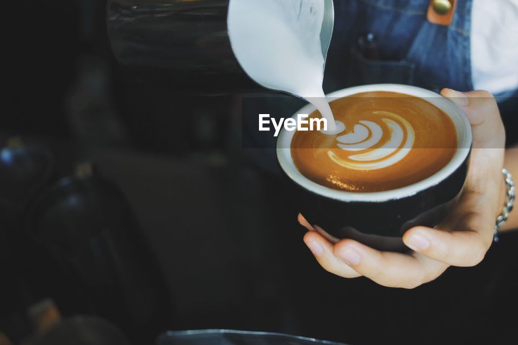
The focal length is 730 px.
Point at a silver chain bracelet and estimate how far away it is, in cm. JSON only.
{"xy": [507, 204], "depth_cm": 47.7}
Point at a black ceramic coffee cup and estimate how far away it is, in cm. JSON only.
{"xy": [381, 205], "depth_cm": 35.5}
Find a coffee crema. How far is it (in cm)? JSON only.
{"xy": [377, 143], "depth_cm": 42.0}
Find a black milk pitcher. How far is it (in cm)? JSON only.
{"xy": [217, 14], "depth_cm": 35.1}
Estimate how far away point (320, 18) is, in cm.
43.8
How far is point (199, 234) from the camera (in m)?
0.540
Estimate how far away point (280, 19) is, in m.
0.415
